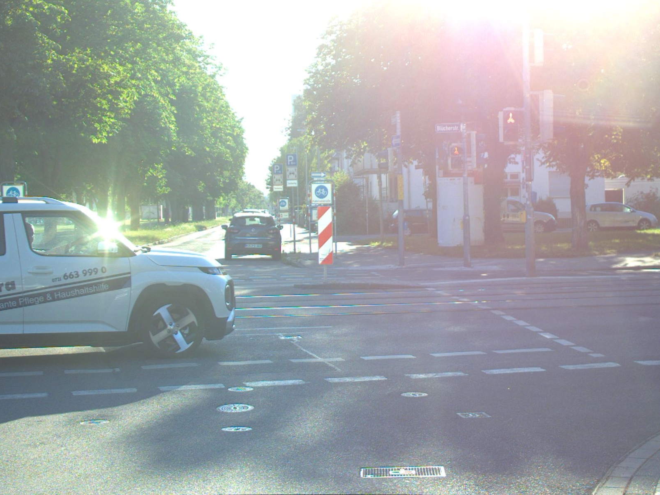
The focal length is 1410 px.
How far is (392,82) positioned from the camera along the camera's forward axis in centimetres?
4599

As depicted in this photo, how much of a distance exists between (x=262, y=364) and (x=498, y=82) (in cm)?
2185

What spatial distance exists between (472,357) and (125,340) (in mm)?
3318

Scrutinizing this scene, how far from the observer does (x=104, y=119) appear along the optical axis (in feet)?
181

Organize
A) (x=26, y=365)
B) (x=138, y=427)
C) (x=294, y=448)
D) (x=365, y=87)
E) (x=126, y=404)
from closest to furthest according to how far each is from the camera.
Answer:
1. (x=294, y=448)
2. (x=138, y=427)
3. (x=126, y=404)
4. (x=26, y=365)
5. (x=365, y=87)

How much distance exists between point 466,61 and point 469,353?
23.9m

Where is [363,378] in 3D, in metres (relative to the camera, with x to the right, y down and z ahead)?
(0.29, 1.12, 12.17)

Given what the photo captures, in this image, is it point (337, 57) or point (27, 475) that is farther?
point (337, 57)

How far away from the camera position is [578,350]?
13.9 metres

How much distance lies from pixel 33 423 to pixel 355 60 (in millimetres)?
38859

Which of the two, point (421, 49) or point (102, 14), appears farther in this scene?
point (102, 14)

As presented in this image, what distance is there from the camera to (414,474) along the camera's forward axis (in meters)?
8.16

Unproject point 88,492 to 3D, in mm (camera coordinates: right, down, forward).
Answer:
(-1322, 1335, 7750)

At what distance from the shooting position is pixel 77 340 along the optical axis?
13.4 m

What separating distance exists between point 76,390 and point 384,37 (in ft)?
108

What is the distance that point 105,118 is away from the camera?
54.8 meters

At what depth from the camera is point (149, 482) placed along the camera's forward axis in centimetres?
801

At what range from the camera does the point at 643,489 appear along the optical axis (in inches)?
305

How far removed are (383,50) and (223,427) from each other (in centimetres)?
3480

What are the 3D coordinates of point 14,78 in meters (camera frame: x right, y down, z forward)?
(-8.67, -4.61, 38.70)

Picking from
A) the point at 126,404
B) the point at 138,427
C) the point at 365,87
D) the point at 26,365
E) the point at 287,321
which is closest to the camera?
the point at 138,427

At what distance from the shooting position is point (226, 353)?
46.1 feet

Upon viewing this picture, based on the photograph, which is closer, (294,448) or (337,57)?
(294,448)
